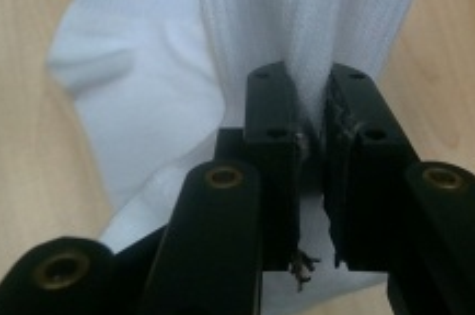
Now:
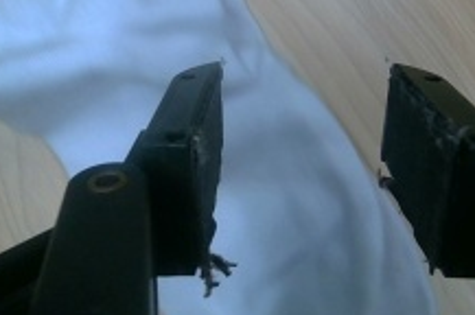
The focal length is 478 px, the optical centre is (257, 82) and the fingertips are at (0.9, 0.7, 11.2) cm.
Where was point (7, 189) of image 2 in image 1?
[29, 132]
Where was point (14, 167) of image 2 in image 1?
[36, 118]
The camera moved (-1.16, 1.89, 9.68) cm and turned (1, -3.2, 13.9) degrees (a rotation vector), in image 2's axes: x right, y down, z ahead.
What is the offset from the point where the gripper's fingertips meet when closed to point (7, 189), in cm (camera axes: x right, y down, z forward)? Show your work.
In image 1: (29, 132)
Lens distortion: small
Corrected for the turn = (29, 132) rotated by (-1, 3.2, -13.9) degrees = (79, 188)
Parallax in x = 79 - 7 = 72 px
Pixels from centre = 79 - 257 = -178 px
Depth = (focal length · move right - pixels from centre · move ahead) / parallax = (478 · (-1.16) - (-178) · 9.68) / 72 = (-554.48 - (-1723.04)) / 72 = 1168.56 / 72 = 16.2 cm
Right of the camera = (x - centre x) · depth / focal length = (7 - 257) · 16.2 / 478 = -8.5 cm
Down from the camera = (y - centre y) · depth / focal length = (189 - 82) · 16.2 / 478 = 3.6 cm
From the fingertips = (right, down, depth) - fingertips = (-8.5, 3.6, 16.2) - (0.9, 0.7, 11.2) = (-9.4, 2.9, 5.0) cm
Between the fingers? no
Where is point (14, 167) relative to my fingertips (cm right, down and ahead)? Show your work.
In image 1: (36, 118)
Lens distortion: small
Corrected for the turn = (36, 118) rotated by (-1, 3.2, -13.9) degrees = (83, 173)
Parallax in x = 83 - 14 = 69 px
Pixels from centre = 83 - 257 = -174 px
Depth = (focal length · move right - pixels from centre · move ahead) / parallax = (478 · (-1.16) - (-174) · 9.68) / 69 = (-554.48 - (-1684.32)) / 69 = 1129.84 / 69 = 16.4 cm
Right of the camera = (x - centre x) · depth / focal length = (14 - 257) · 16.4 / 478 = -8.3 cm
Down from the camera = (y - centre y) · depth / focal length = (167 - 82) · 16.4 / 478 = 2.9 cm
From the fingertips = (right, down, depth) - fingertips = (-8.3, 2.9, 16.4) - (0.9, 0.7, 11.2) = (-9.2, 2.2, 5.2) cm
Between the fingers? no
